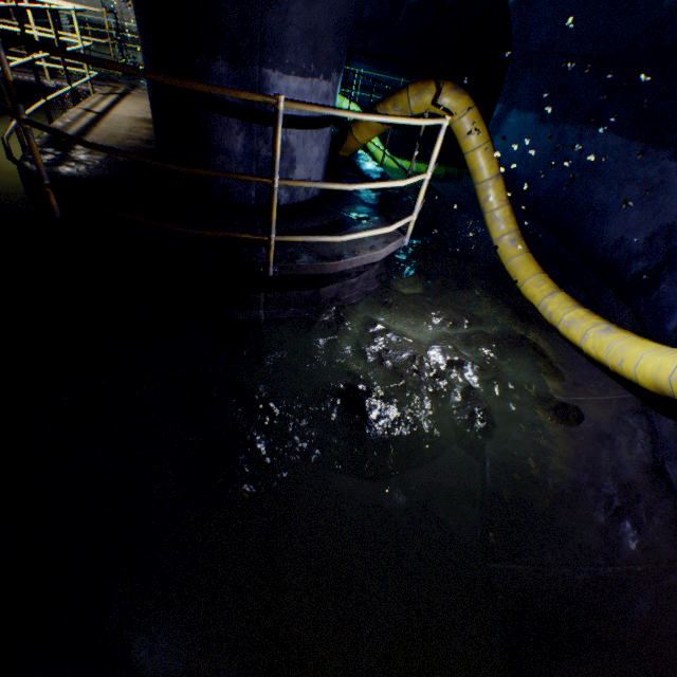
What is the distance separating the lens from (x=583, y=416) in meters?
3.36

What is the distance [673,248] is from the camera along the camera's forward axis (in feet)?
13.4

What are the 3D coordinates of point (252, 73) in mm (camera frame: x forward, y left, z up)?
(3178, 809, 2488)

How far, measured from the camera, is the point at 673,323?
3.68 meters

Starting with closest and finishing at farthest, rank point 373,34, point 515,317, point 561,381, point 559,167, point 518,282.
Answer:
point 561,381
point 515,317
point 518,282
point 559,167
point 373,34

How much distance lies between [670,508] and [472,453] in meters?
1.37

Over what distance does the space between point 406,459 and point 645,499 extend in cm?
180

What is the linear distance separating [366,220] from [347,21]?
6.45 ft

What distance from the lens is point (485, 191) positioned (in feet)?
16.9

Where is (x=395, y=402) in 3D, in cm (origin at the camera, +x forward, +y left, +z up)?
(312, -52, -59)

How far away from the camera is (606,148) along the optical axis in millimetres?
5434

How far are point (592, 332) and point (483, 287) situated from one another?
1720mm

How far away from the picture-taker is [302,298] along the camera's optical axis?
3699mm

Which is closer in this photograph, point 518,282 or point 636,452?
point 636,452

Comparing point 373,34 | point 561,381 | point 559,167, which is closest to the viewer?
point 561,381

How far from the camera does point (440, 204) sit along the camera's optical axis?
8164 mm

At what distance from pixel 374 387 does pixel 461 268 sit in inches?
126

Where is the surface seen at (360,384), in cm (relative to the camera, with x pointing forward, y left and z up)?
(315, -20, -43)

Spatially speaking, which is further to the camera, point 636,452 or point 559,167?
point 559,167

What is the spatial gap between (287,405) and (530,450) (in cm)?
223

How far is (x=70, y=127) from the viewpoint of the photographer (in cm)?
487

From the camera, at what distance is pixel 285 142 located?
3.69m

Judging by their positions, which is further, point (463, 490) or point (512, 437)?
point (512, 437)
